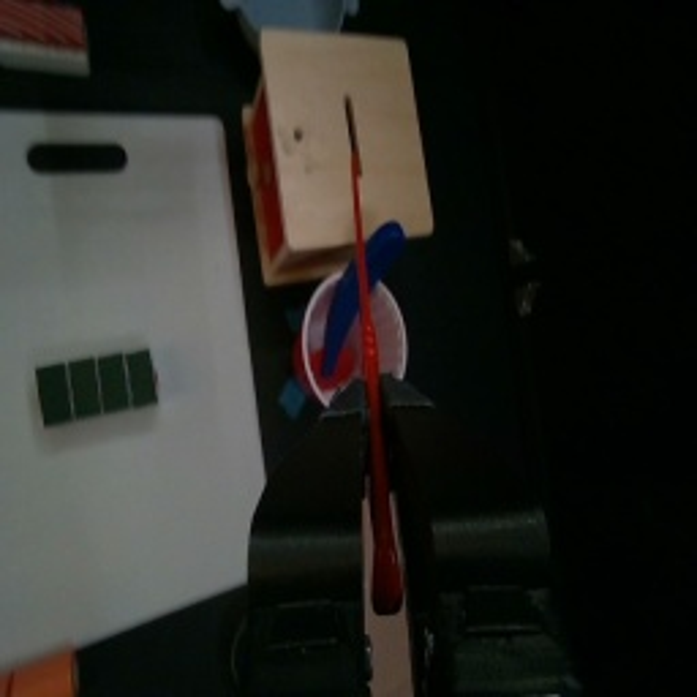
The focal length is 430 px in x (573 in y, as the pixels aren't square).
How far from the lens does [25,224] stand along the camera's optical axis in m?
0.39

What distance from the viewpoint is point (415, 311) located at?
524 millimetres

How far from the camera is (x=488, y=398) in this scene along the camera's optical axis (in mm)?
544

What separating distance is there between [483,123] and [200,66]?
38.7 cm

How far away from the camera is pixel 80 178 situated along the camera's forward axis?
0.41 m

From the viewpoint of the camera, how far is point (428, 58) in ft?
1.93

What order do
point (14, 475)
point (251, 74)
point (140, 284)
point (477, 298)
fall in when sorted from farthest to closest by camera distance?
point (477, 298) → point (251, 74) → point (140, 284) → point (14, 475)

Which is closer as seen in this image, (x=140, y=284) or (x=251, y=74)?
(x=140, y=284)

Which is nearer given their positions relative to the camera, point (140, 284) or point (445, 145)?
point (140, 284)

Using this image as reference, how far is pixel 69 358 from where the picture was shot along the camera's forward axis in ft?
1.25

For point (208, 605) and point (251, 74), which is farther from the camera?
point (251, 74)

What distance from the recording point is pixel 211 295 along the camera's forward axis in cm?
43.7

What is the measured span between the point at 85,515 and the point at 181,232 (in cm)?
21.7

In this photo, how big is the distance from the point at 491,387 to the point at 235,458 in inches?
12.79

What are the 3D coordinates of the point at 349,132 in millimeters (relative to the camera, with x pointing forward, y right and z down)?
(387, -1, -148)

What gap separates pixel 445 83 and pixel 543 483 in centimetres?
43.2

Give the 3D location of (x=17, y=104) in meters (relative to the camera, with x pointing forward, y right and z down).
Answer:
(0.396, -0.313, -0.172)

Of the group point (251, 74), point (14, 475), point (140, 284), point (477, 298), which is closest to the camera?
point (14, 475)

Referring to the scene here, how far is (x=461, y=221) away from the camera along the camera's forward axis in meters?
0.57

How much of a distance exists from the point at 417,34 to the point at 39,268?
509 mm

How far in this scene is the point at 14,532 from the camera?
351mm

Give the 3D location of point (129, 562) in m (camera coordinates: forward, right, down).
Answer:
(0.378, -0.199, 0.143)

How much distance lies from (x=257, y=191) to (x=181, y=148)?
0.09 metres
